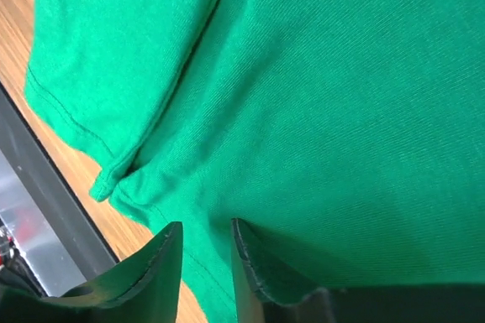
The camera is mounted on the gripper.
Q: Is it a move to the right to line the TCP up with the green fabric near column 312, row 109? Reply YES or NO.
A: YES.
